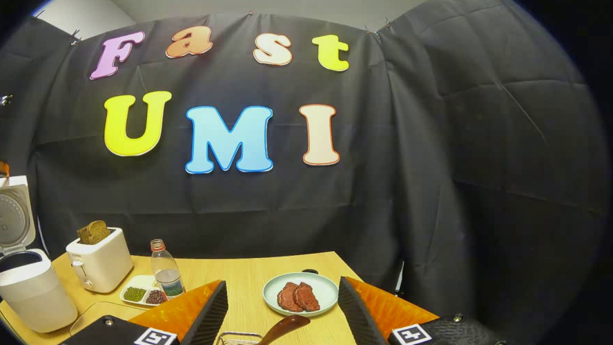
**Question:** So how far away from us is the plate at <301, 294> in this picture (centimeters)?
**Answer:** About 47.7 cm.

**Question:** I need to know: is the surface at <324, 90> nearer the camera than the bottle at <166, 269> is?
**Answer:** No.

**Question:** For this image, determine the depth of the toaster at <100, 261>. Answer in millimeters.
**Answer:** About 351 mm.

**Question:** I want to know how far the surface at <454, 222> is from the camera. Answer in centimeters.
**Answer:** About 61.5 cm.

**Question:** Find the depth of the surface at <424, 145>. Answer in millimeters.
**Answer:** About 775 mm.

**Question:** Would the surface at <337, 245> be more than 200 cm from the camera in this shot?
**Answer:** No.

